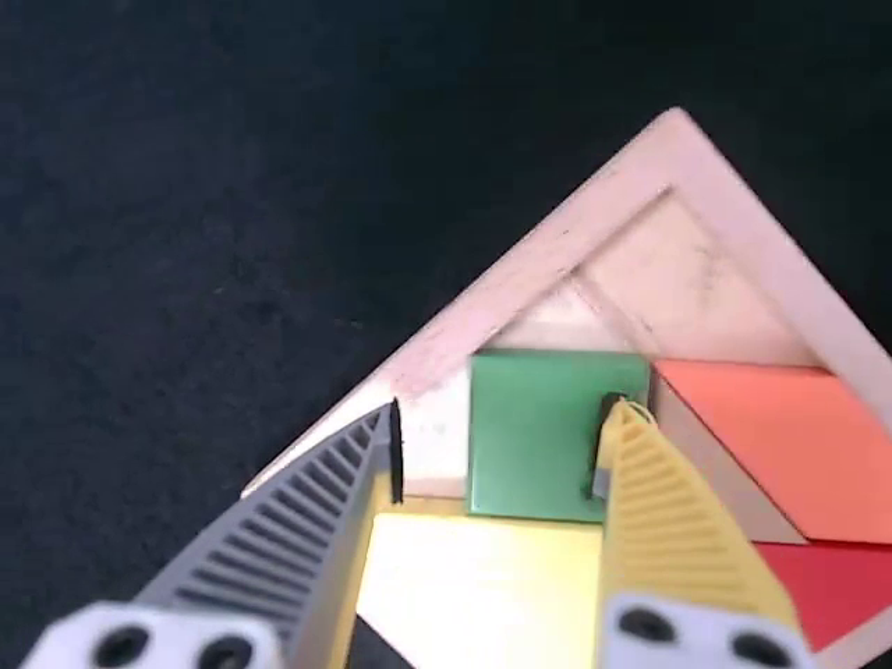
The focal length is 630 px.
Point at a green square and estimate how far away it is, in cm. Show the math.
Pixel: (544, 436)
Opposite edges: (552, 519), (561, 351)
Size in pixels = √((561 - 552)² + (519 - 351)²) = 168 px
Actual size ≈ 3.6 cm
Distance from the camera = focal length · actual size / size in pixels = 630 · 3.6 / 168 = 13.5 cm
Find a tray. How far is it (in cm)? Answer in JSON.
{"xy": [558, 237], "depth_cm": 11.8}
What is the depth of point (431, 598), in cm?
14.0
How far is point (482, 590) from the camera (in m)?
0.138
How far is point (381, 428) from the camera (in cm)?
11.4
